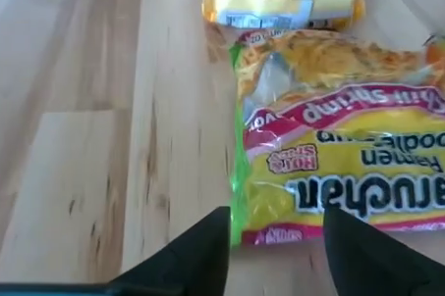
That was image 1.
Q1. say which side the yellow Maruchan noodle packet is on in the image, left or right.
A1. right

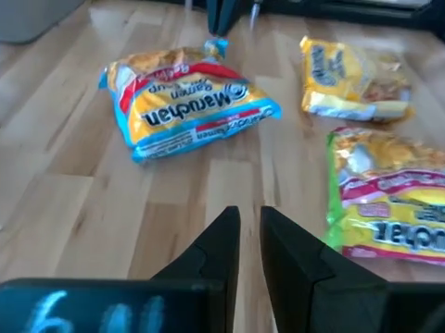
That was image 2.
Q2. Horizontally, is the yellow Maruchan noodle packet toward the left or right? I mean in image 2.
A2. right

